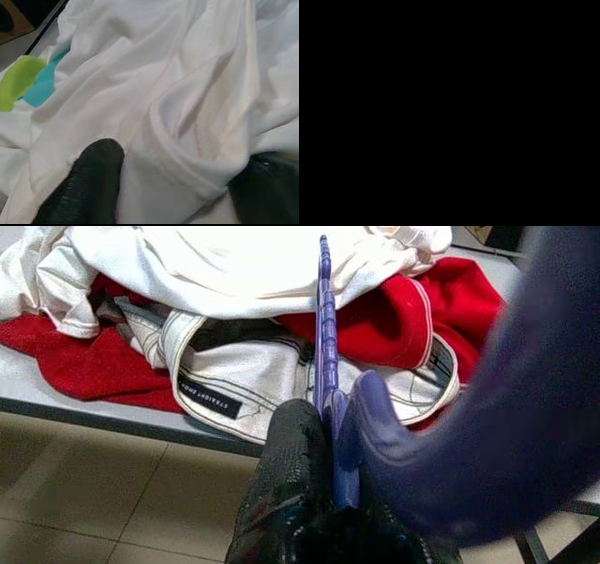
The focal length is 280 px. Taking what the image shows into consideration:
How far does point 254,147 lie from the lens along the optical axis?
8.1 cm

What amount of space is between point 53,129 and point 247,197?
0.378ft

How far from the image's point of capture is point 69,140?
14.4cm

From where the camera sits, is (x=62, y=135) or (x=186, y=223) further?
(x=62, y=135)

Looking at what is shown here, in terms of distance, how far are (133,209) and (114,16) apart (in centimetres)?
12.7

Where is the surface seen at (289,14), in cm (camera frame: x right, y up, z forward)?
(5.9, 4.1, 11.9)

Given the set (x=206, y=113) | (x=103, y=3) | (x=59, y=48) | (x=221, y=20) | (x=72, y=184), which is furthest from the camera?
(x=59, y=48)

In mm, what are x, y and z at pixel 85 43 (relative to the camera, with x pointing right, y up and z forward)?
(-42, 45, 187)

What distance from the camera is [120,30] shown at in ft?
0.557

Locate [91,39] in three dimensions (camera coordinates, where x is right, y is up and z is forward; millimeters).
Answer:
(-38, 47, 184)

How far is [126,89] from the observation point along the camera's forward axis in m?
0.136

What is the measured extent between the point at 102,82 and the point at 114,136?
0.036 metres

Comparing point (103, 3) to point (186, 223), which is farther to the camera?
point (103, 3)

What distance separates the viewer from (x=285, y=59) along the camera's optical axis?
0.105 metres

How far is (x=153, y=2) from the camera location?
6.38 inches

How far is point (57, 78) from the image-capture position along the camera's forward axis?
195 mm

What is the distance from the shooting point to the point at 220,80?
0.328 ft

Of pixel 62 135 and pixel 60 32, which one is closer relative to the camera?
pixel 62 135

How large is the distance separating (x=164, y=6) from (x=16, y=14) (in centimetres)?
78.9

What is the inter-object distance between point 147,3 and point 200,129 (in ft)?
0.337

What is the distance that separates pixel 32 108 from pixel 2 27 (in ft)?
2.516

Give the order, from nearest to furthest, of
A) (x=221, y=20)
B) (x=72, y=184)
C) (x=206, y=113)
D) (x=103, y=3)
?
(x=72, y=184), (x=206, y=113), (x=221, y=20), (x=103, y=3)

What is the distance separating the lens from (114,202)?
0.080m
